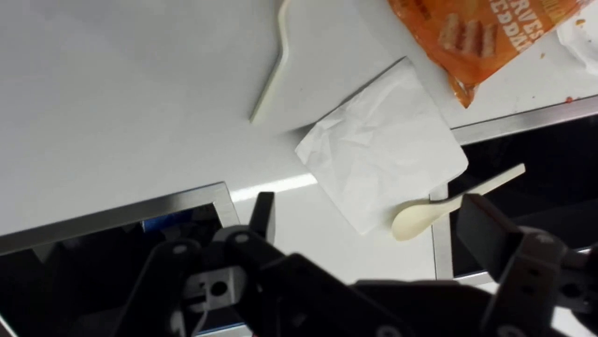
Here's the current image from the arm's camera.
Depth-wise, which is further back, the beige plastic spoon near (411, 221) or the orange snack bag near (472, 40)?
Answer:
beige plastic spoon
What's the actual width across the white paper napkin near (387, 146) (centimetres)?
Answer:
12.1
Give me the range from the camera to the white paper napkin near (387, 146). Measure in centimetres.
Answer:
30.5
